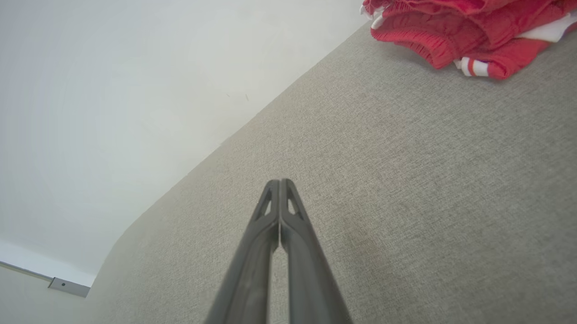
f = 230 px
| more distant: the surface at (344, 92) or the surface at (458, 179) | the surface at (344, 92) |
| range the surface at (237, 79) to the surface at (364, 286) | 579 millimetres |
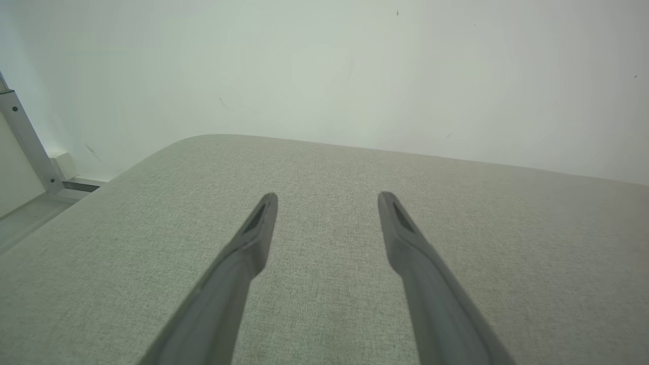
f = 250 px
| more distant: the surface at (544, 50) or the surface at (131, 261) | the surface at (544, 50) |
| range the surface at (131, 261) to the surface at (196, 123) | 570 millimetres |
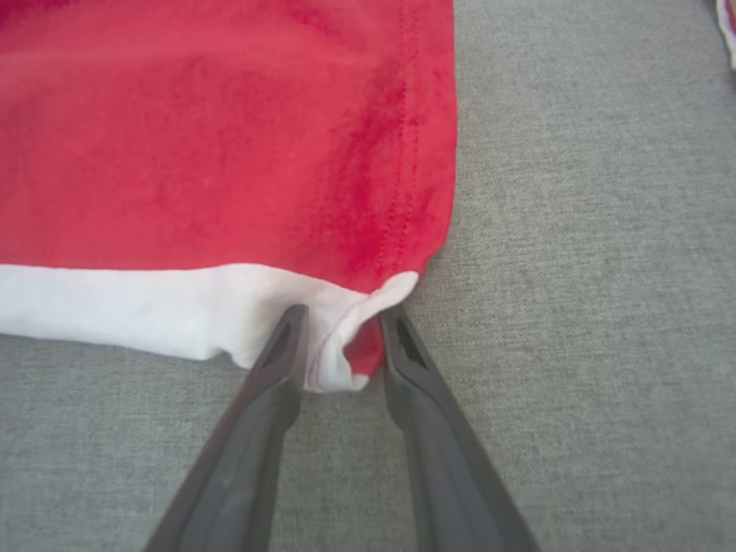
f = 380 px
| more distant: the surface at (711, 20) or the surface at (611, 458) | the surface at (711, 20) |
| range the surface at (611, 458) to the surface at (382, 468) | 60 millimetres |
